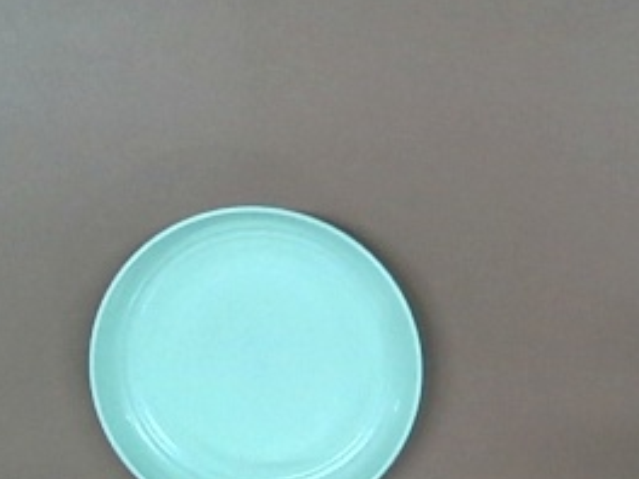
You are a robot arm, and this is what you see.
Kindly provide the distance between pixel column 42, row 209 and pixel column 478, row 441. I need it in inches. Leave out the unit. 12.0
For this image, determine the depth of pixel column 211, row 344. I need it in inches. Leave out the unit. 23.0
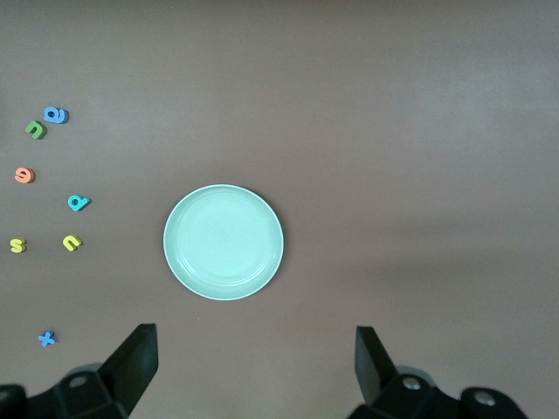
Kindly provide the distance between pixel column 524, row 405 and pixel column 224, row 127. I need it in inches. Leave out the unit. 29.7
For this image, determine the depth of pixel column 224, row 127. I need it in inches. Leave out the unit. 21.9
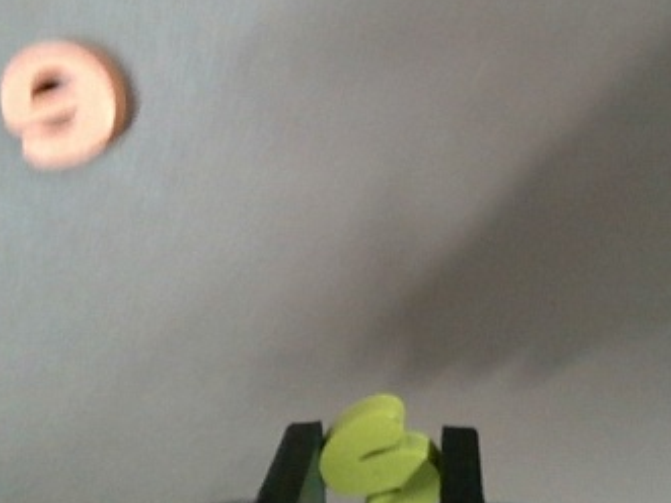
Kindly provide the distance between pixel column 388, row 230 and pixel column 422, row 90. I need it in inches. Leave out the unit. 1.4
For this image, determine the depth of pixel column 343, row 3. I need it in inches. Leave out the unit. 7.2
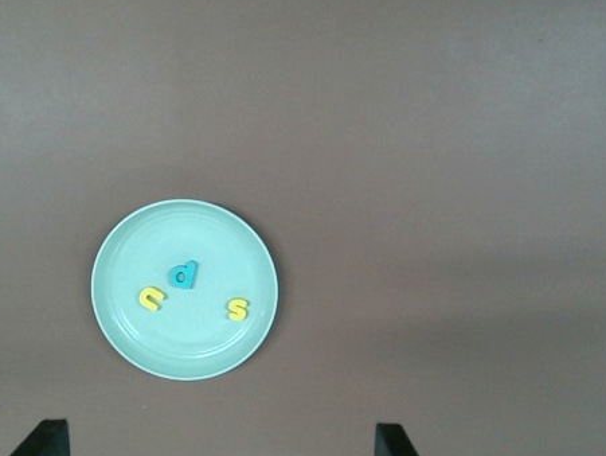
Kindly provide the distance between pixel column 449, row 377 and pixel column 598, row 413. I need it in inches. Leave out the unit. 7.1
For this image, determine the depth of pixel column 495, row 4. I need it in inches. Leave out the unit. 21.6
